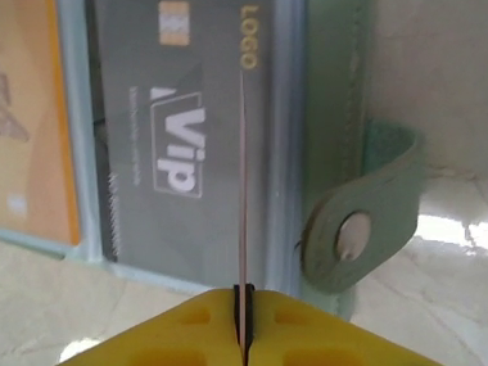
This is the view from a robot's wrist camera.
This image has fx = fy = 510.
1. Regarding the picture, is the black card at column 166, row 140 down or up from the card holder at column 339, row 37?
Down.
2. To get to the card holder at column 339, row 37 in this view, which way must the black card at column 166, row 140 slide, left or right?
Right.
